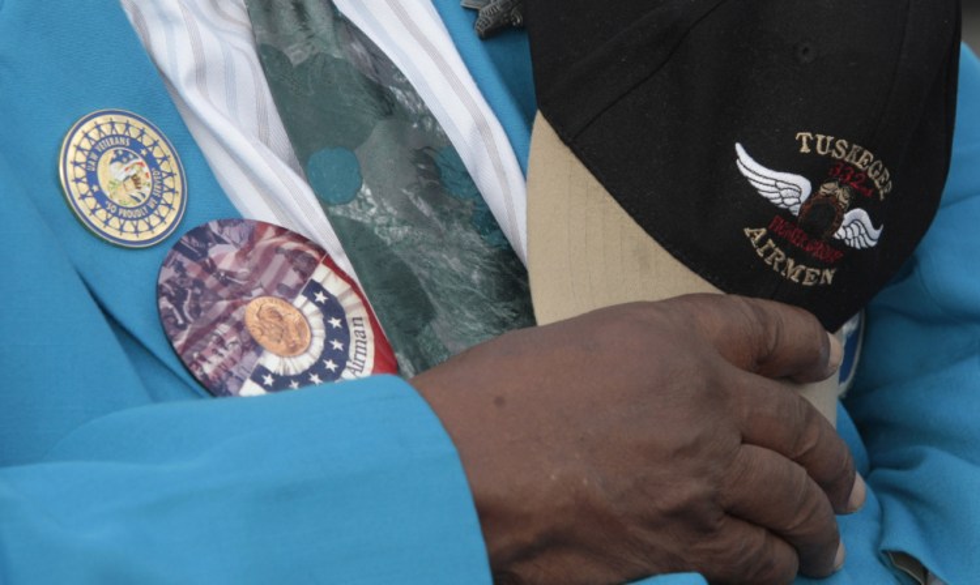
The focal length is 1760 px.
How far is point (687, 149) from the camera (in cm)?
57.6
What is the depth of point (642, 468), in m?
0.49
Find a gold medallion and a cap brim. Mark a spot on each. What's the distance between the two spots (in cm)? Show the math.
Gold medallion: pixel (123, 178), depth ≈ 53.4 cm
Cap brim: pixel (601, 250), depth ≈ 57.4 cm
Offset in the image plane ≈ 14.9 cm
Depth offset = 57.4 - 53.4 = 4.0 cm
Distance = sqrt(offset in the image plane^2 + depth offset^2) = sqrt(14.9^2 + 4.0^2) = 15.4 cm
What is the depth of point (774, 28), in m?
0.58
